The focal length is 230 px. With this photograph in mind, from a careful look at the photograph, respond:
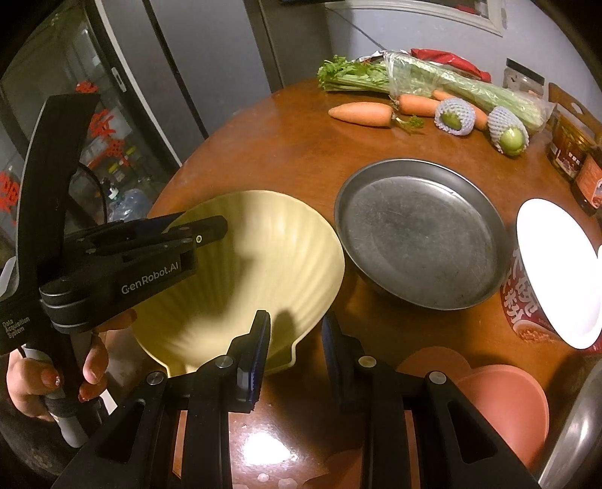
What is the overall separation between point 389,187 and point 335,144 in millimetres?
96

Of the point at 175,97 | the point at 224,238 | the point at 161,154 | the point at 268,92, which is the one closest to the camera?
the point at 224,238

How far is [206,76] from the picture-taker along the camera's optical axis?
2.237 feet

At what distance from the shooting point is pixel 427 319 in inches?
4.99

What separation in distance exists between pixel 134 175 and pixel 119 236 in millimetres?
1581

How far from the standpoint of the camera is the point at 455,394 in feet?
0.174

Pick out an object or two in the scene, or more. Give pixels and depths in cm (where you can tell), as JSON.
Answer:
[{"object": "pink dish", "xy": [504, 406]}, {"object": "yellow shell-shaped plate", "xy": [263, 263], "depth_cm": 16.8}, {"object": "metal pan", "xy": [421, 233], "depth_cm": 15.8}]

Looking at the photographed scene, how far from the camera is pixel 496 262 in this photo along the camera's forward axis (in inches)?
4.96

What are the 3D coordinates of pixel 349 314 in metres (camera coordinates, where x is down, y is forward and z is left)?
(0.036, 0.140, -0.033)

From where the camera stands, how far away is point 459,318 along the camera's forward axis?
4.76 inches

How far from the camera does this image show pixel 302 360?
13.0 cm

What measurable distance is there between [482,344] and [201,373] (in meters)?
0.159

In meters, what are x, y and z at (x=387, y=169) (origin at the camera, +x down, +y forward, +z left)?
(-0.077, 0.183, -0.079)

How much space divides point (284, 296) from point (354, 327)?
1.93 inches

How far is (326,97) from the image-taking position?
33.3cm

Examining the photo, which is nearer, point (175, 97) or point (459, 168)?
point (459, 168)

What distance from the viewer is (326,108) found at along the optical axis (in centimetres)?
30.6

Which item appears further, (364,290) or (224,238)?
(224,238)
